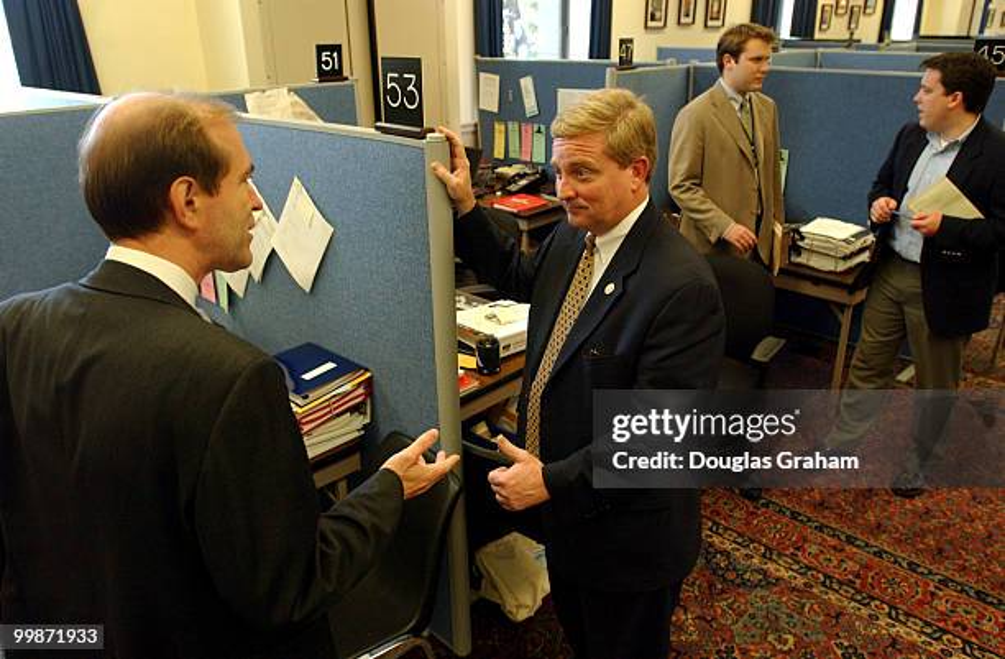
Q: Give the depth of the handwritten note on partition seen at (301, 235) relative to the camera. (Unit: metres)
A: 2.35 m.
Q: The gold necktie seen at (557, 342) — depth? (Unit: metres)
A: 2.09 m.
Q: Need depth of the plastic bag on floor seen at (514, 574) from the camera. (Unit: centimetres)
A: 268 cm.
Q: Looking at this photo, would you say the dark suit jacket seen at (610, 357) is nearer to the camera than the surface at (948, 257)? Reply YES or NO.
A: YES.
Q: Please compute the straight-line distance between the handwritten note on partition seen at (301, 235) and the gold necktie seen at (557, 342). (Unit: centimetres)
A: 70 cm.
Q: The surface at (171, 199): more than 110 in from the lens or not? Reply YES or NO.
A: NO.
